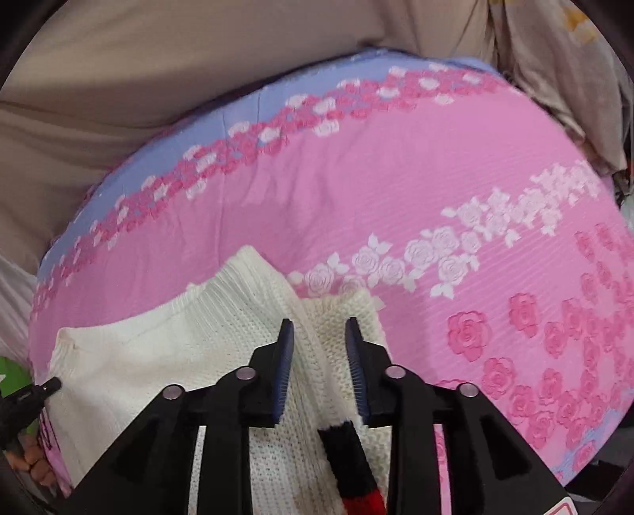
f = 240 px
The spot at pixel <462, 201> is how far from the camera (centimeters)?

19.6 cm

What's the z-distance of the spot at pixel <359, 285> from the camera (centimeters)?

18.7 cm

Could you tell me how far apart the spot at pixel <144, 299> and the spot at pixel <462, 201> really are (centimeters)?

35.8 cm

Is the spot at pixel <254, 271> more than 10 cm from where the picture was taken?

yes

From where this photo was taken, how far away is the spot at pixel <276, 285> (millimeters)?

170 mm

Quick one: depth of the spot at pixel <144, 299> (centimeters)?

23.5 cm

